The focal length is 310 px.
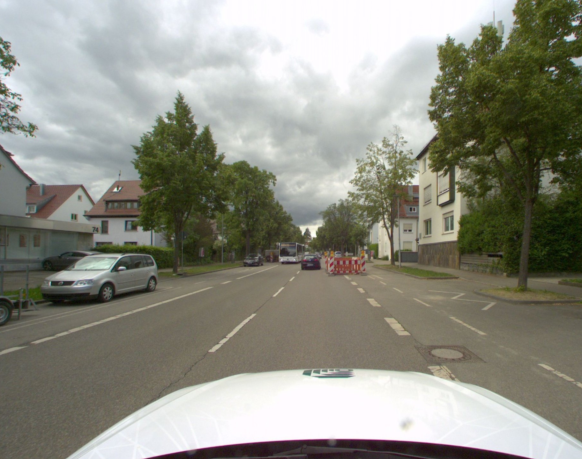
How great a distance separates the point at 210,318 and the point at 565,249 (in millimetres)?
17650

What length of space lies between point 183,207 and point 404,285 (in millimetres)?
14666

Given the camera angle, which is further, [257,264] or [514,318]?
[257,264]

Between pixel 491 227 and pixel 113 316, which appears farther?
pixel 491 227

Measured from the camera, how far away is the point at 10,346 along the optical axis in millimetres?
5865

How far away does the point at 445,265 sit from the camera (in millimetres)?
22997

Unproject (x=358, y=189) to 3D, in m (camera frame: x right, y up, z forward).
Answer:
(6.47, 3.76, 29.08)

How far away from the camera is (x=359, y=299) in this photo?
9829mm

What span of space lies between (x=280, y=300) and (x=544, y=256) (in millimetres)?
14299

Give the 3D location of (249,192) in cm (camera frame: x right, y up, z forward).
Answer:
(-534, 489, 4327)

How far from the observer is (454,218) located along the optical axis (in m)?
21.7

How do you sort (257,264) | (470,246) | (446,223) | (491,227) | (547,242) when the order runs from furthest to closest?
(257,264) → (446,223) → (470,246) → (491,227) → (547,242)

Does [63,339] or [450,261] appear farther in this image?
[450,261]

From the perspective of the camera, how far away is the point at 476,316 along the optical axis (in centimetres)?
659

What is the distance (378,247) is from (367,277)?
39.8 meters

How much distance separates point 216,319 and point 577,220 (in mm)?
18119

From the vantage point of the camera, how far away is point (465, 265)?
1970 cm

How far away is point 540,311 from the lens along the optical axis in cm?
691

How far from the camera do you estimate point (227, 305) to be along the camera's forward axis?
9.39m

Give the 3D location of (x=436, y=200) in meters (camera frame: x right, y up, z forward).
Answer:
(12.59, 2.47, 25.76)

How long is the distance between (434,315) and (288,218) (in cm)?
5638

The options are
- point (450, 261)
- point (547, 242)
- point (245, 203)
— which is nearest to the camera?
point (547, 242)

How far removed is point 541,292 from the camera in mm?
8959
